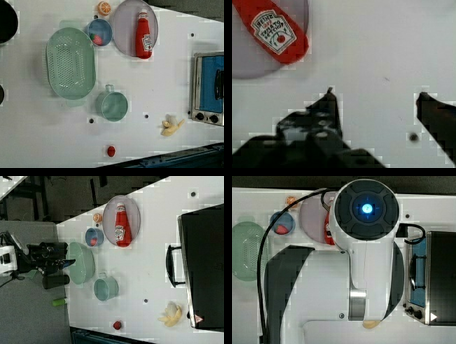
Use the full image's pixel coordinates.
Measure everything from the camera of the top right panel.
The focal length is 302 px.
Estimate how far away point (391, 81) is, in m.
0.563
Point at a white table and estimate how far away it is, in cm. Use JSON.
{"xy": [402, 34], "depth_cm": 56.5}
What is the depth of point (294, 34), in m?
0.496
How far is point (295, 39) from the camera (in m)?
0.495
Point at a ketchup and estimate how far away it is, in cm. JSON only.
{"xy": [261, 25], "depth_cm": 49.5}
